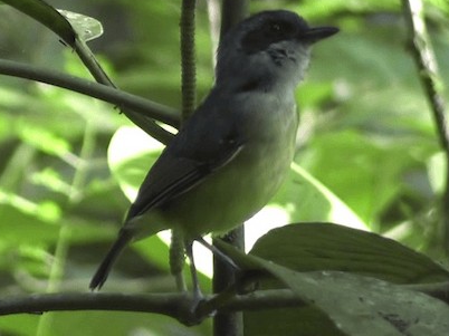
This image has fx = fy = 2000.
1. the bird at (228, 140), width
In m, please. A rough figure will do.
The bird at (228, 140): about 0.04 metres.
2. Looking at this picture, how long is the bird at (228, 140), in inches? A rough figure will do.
Roughly 5 inches at its longest.
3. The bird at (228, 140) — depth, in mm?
Looks like 797 millimetres.
